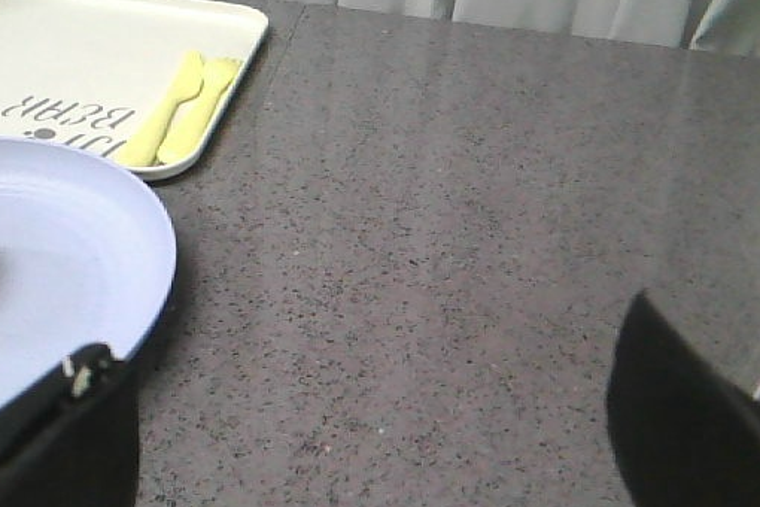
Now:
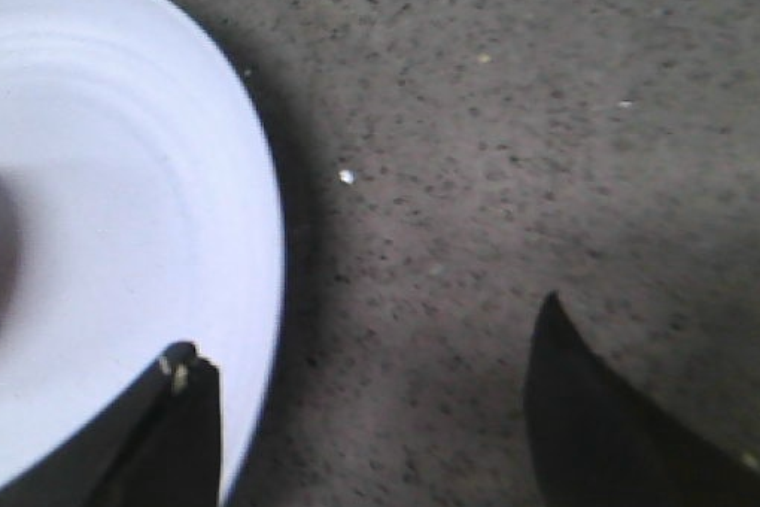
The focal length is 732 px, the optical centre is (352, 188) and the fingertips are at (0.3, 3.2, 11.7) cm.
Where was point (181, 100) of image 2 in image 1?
[121, 229]
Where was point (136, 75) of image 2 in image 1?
[95, 215]
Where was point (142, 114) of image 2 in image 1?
[91, 235]
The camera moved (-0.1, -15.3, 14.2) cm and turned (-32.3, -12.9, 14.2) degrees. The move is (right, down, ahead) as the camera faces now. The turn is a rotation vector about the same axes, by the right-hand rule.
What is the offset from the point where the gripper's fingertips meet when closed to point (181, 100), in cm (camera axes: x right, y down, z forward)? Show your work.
Same point in image 1: (121, 229)
Lens distortion: small
Corrected for the turn = (121, 229) rotated by (32.3, 12.9, -14.2) degrees = (243, -165)
Shift in y = -165 − 100 = -265 px
Pixels from centre = -165 − 188 = -353 px
Depth = (focal length × move down − pixels from centre × move ahead) / shift = (732 × (-15.3) − (-353) × 14.2) / (-265) = (-11199.6 − (-5012.6)) / (-265) = -6187 / (-265) = 23.3 cm
Right of the camera = (x − centre x) × depth / focal length = (181 − 352) × 23.3 / 732 = -5.4 cm
Down from the camera = (y − centre y) × depth / focal length = (100 − 188) × 23.3 / 732 = -2.8 cm
From the fingertips = (right, down, depth) − fingertips = (-5.4, -2.8, 23.3) − (0.3, 3.2, 11.7) = (-5.7, -6.0, 11.6) cm
Between the fingers? no
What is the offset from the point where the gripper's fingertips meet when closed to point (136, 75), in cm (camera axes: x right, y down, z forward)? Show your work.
Same point in image 1: (95, 215)
Lens distortion: small
Corrected for the turn = (95, 215) rotated by (32.3, 12.9, -14.2) degrees = (212, -172)
Shift in y = -172 − 75 = -247 px
Pixels from centre = -172 − 188 = -360 px
Depth = (focal length × move down − pixels from centre × move ahead) / shift = (732 × (-15.3) − (-360) × 14.2) / (-247) = (-11199.6 − (-5112)) / (-247) = -6087.6 / (-247) = 24.6 cm
Right of the camera = (x − centre x) × depth / focal length = (136 − 352) × 24.6 / 732 = -7.3 cm
Down from the camera = (y − centre y) × depth / focal length = (75 − 188) × 24.6 / 732 = -3.8 cm
From the fingertips = (right, down, depth) − fingertips = (-7.3, -3.8, 24.6) − (0.3, 3.2, 11.7) = (-7.6, -7.0, 12.9) cm
Between the fingers? no
